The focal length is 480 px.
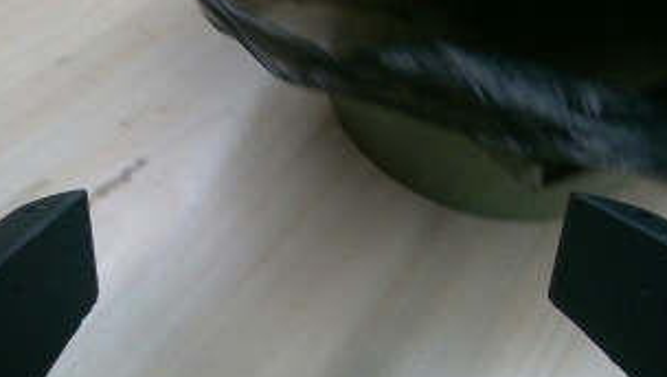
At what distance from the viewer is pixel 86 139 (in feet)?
0.694

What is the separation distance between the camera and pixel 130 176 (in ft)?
0.671

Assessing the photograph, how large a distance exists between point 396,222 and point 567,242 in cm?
12.2

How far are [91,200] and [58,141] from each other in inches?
1.52

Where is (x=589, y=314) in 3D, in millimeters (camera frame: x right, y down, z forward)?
(43, 21, 86)

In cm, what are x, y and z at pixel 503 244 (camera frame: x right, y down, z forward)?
(7.2, 2.4, 21.3)

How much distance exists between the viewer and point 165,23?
0.261 m

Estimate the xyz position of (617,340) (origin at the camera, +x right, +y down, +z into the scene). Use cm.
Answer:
(4.5, 2.4, 8.1)

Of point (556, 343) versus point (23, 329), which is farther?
point (556, 343)

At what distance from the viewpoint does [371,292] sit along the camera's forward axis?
19.3 cm

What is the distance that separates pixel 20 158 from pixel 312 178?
13.4 centimetres

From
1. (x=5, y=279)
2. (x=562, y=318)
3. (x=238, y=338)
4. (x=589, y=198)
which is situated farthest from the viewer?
(x=562, y=318)

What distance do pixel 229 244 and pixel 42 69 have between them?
14.4 cm

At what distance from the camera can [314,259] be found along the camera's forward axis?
19.7 cm

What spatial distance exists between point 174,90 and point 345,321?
14.0cm

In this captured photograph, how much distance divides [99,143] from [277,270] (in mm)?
104

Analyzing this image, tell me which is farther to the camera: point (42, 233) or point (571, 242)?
point (571, 242)

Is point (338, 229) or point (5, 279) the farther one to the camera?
point (338, 229)

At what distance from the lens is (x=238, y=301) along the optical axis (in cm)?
18.3

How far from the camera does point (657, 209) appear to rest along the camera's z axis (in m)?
0.232

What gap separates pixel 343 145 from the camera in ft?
0.750

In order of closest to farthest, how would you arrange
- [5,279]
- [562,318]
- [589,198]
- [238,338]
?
[5,279], [589,198], [238,338], [562,318]

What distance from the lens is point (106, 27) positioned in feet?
0.834
